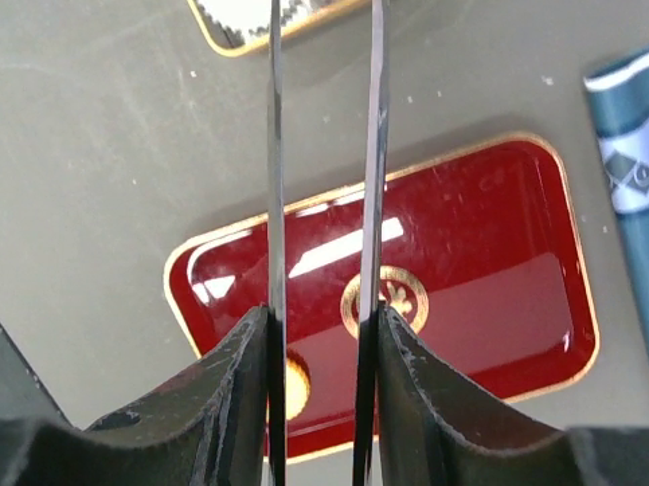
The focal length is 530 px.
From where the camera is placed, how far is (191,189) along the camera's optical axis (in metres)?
0.317

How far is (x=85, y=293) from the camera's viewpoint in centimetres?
34.2

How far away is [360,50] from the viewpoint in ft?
0.946

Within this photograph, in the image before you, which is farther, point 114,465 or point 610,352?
point 610,352

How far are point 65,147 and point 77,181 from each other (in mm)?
21

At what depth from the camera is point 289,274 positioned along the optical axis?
32.9 centimetres

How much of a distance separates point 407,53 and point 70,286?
253 mm

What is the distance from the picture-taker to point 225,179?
0.315 metres

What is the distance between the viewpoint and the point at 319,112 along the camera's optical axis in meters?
0.300

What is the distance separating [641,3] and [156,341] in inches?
13.80

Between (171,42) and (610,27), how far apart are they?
24.0cm

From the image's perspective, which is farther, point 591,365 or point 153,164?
point 591,365

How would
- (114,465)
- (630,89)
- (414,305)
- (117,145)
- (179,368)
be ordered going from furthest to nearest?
1. (179,368)
2. (414,305)
3. (117,145)
4. (630,89)
5. (114,465)

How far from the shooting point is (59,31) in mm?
290

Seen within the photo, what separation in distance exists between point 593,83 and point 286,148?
0.170 m

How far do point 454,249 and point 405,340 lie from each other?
21.7 centimetres

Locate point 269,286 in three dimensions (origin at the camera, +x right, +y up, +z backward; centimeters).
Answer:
(-3.1, -2.5, -30.0)

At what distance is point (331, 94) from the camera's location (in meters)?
0.297

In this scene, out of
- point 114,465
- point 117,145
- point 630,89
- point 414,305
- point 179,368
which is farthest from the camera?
point 179,368

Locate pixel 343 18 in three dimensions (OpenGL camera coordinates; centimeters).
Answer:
(1.0, 12.1, -28.3)

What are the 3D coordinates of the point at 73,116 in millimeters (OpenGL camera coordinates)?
(-144, 73, -305)

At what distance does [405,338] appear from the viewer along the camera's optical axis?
0.377 feet

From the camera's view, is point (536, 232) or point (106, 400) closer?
point (536, 232)
